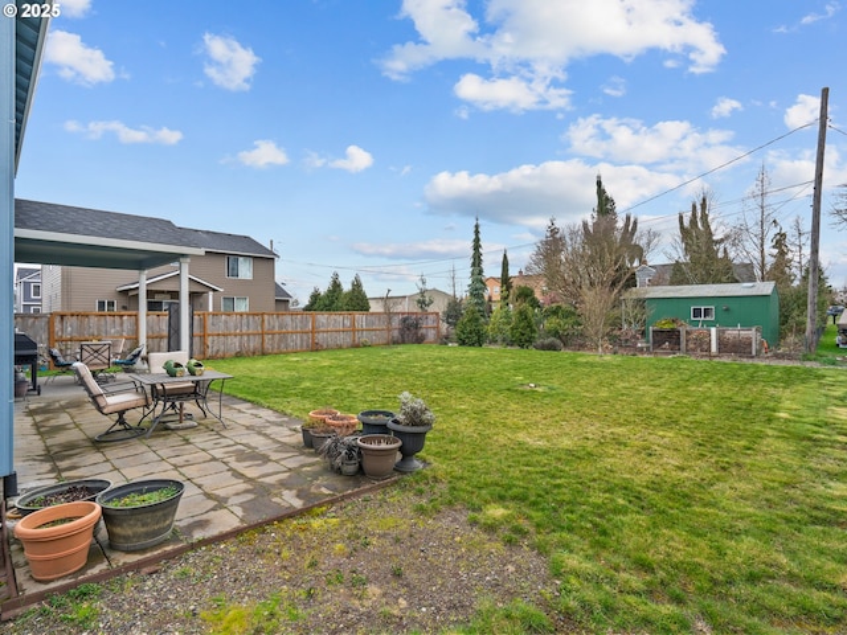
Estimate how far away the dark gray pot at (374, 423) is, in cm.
397.7
